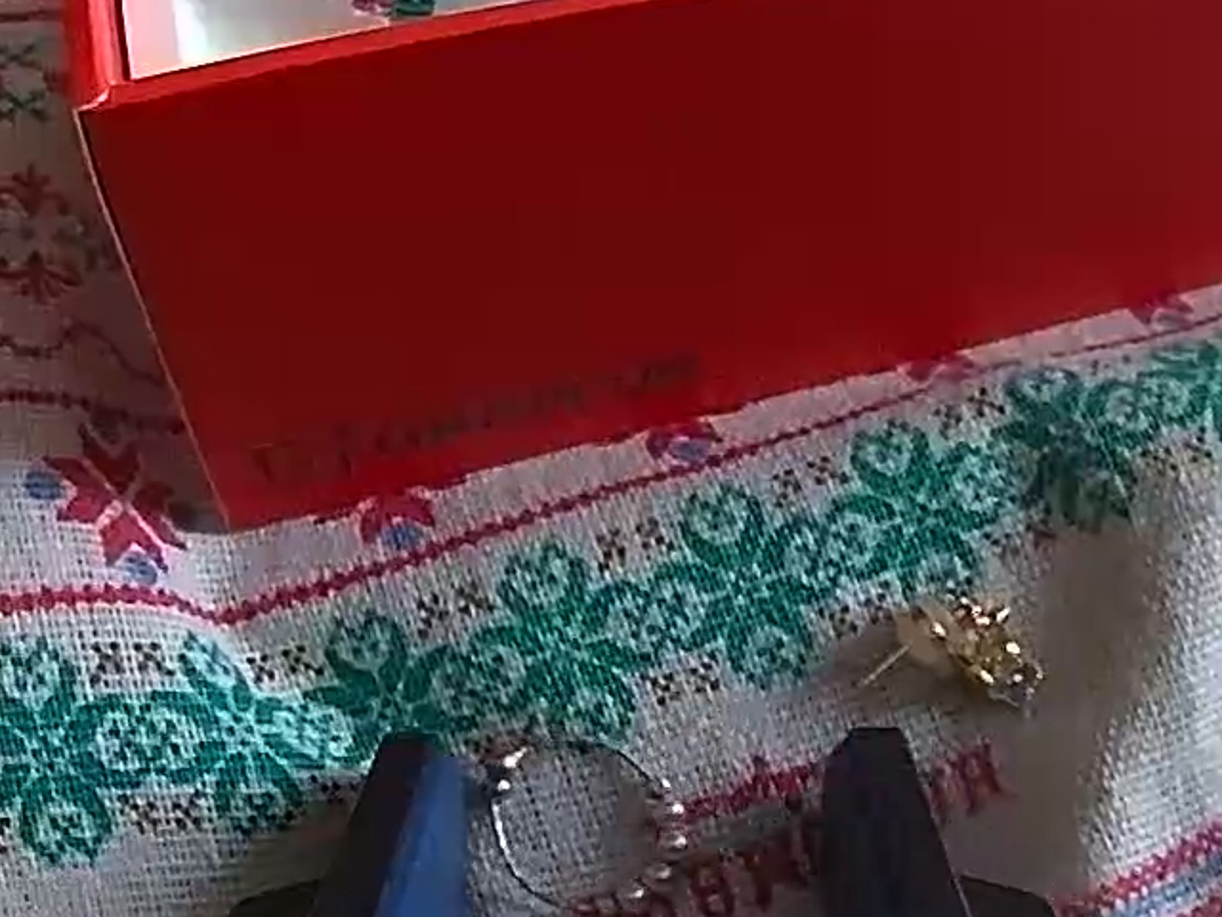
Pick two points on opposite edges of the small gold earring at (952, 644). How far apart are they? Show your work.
Physical size ≈ 1.4 cm
Edges: (892, 633), (1035, 659)
Size in pixels = √((1035 − 892)² + (659 − 633)²) = 145 px
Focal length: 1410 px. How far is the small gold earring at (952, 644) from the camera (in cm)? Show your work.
Distance = focal length × physical size / size in pixels = 1410 × 1.4 / 145 = 13.6 cm
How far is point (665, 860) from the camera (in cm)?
11.6
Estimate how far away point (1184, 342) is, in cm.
14.3
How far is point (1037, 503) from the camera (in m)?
0.133
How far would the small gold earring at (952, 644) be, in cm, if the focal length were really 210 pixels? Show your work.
Distance = focal length × physical size / size in pixels = 210 × 1.4 / 145 = 2.0 cm
